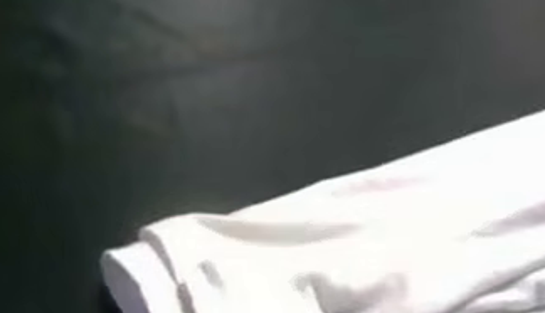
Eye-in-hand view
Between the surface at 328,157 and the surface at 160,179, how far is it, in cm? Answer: 9 centimetres
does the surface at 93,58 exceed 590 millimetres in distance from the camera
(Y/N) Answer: N
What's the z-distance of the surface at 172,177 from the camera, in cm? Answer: 29 centimetres
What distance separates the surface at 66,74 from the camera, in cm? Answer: 35 centimetres
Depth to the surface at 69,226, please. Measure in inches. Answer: 10 inches
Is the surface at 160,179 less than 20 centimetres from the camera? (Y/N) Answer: N
